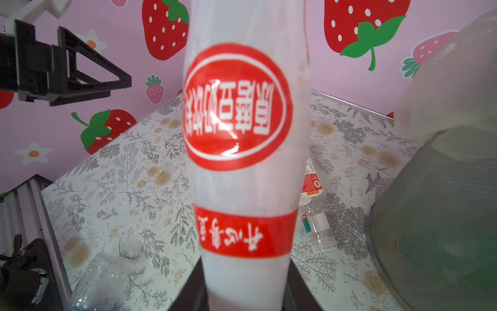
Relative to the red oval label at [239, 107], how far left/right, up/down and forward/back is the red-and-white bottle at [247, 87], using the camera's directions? 3 mm right, 6 mm up and 0 mm back
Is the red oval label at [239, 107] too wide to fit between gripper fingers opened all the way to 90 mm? No
